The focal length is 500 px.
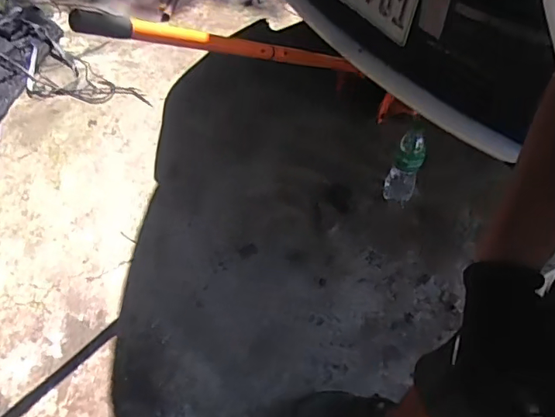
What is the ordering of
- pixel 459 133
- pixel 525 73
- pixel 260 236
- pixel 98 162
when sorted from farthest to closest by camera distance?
pixel 98 162 > pixel 260 236 > pixel 459 133 > pixel 525 73

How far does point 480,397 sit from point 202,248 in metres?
0.87

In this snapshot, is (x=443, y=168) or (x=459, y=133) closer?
(x=459, y=133)

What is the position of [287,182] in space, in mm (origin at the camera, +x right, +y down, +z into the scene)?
(30, -77, 1473)

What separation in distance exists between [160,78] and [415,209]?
0.96 m

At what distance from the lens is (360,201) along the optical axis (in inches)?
56.77

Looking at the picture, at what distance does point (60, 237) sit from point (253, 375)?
65.5 centimetres

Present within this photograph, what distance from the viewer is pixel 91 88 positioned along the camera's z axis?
1711 mm

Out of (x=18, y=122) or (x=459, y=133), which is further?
(x=18, y=122)

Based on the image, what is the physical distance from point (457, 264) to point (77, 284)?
98.0 cm

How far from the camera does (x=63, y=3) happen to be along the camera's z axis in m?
2.02

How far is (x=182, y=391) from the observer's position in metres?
1.12

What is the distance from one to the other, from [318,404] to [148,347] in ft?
1.40

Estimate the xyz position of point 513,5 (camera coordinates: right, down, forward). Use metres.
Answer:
(0.407, -0.351, 0.891)

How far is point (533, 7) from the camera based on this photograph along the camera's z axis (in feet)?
2.90

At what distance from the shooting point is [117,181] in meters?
1.48

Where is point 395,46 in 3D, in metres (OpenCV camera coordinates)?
(0.252, -0.344, 1.090)

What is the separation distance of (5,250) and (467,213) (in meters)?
1.25

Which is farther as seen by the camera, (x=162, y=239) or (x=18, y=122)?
(x=18, y=122)

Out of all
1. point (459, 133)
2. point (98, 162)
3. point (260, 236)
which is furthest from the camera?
point (98, 162)

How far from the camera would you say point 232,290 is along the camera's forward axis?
4.167 ft

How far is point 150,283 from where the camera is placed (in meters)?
1.29

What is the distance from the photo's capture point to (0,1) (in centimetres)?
201.2
